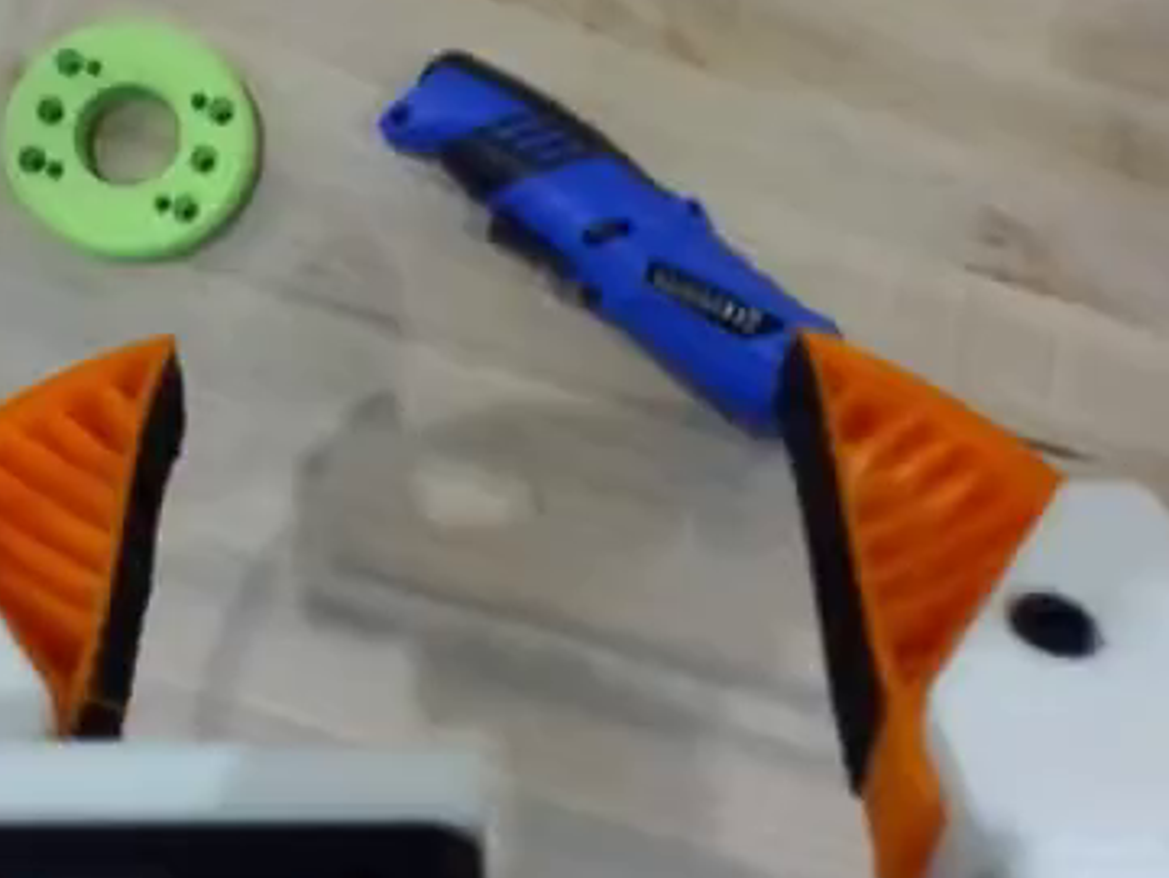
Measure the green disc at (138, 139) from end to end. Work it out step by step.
Real size ≈ 9.1 cm
Endpoints: (1, 139), (257, 139)
Size in pixels = 257 - 1 = 256 px
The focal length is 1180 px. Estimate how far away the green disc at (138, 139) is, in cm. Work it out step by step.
Distance from the camera = focal length × real size / size in pixels = 1180 × 9.1 / 256 = 41.9 cm
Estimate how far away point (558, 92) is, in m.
0.458
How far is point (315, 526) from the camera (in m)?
0.434
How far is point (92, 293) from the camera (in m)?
0.438
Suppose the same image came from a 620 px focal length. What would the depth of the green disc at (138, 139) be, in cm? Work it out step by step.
Distance from the camera = focal length × real size / size in pixels = 620 × 9.1 / 256 = 22.0 cm
